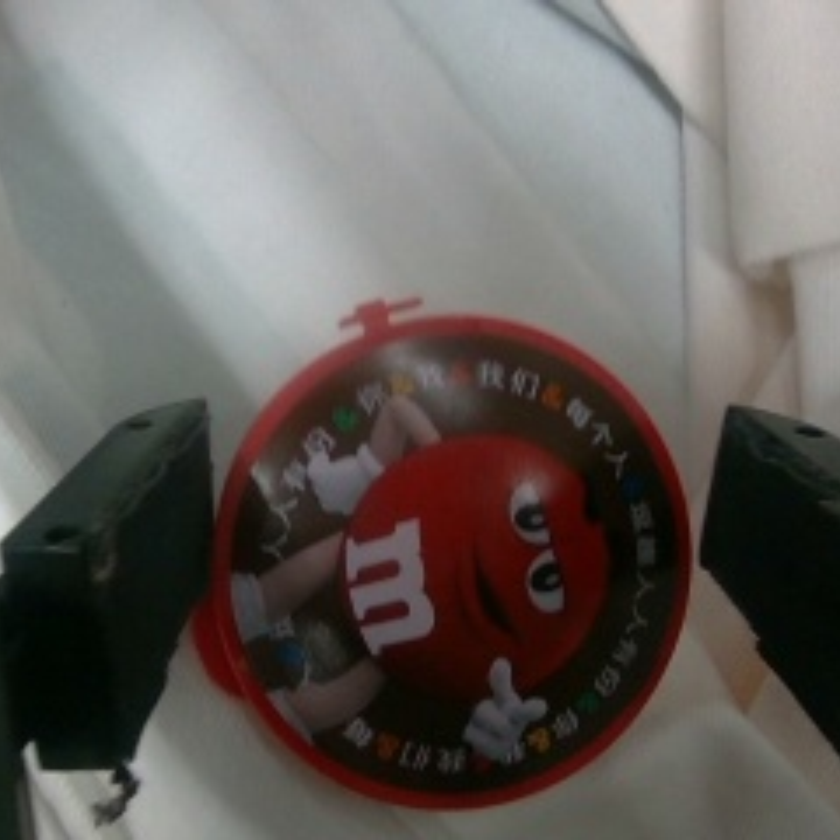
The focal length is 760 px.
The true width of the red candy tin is 6.3 cm.
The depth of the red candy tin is 9.6 cm.
